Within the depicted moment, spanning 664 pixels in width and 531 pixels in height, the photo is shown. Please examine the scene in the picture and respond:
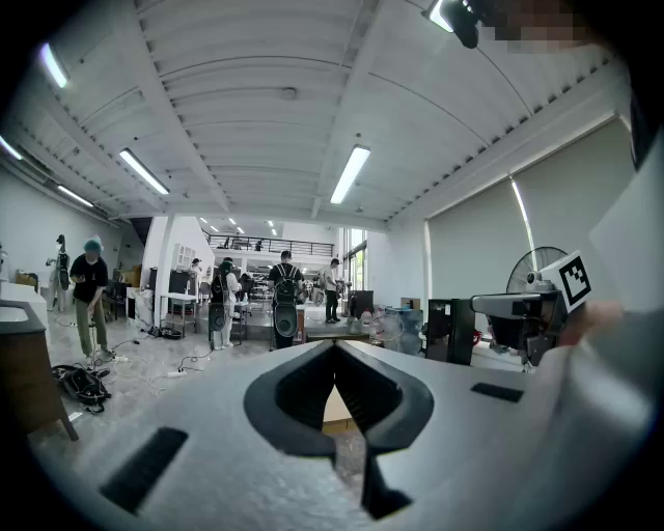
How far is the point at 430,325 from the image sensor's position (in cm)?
162.1

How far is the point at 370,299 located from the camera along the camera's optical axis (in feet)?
12.894

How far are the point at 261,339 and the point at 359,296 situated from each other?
8.180 ft

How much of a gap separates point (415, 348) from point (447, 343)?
4.352 feet

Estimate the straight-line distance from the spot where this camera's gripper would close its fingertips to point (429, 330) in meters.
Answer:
2.069

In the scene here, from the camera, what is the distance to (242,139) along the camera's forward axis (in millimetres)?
1519

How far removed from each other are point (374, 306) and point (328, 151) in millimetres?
3760

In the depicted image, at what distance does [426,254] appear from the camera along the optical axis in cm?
274.3

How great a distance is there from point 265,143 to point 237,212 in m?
1.987

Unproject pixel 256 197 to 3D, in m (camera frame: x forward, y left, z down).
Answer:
(2.943, 1.532, -1.376)

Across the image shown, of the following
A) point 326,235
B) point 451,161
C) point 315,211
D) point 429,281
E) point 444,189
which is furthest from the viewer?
point 326,235

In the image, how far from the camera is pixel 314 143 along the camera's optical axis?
1.687 meters

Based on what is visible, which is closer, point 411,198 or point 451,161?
point 451,161

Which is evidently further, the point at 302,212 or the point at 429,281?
the point at 302,212

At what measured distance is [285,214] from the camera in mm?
3360

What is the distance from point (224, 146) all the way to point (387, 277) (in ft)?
13.824

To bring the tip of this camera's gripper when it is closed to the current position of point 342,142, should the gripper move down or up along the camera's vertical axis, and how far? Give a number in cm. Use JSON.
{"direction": "up", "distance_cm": 156.7}

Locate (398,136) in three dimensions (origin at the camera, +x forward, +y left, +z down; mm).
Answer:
(1481, -823, -1531)

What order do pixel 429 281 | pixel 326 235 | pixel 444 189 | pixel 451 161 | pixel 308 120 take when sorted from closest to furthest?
pixel 308 120 < pixel 451 161 < pixel 444 189 < pixel 429 281 < pixel 326 235

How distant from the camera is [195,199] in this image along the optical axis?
2.729 meters

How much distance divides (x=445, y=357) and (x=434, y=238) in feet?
7.218

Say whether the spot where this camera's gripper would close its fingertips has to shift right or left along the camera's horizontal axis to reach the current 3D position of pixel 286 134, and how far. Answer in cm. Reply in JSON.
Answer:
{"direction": "left", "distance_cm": 53.0}

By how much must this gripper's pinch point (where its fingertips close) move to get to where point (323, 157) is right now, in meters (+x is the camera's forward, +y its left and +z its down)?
(1.816, 0.108, -1.534)

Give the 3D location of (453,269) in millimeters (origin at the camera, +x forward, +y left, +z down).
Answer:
(2246, -2091, 96)

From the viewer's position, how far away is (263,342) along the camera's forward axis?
9.219 feet

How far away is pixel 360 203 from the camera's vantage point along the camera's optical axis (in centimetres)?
315.7

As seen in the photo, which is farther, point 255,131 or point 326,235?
point 326,235
